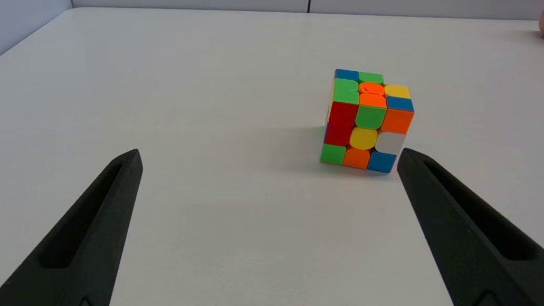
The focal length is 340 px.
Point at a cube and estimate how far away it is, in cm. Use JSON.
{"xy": [371, 111], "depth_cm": 23.2}
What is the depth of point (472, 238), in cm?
8.0
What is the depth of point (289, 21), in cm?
54.3
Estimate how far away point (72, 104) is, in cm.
33.6
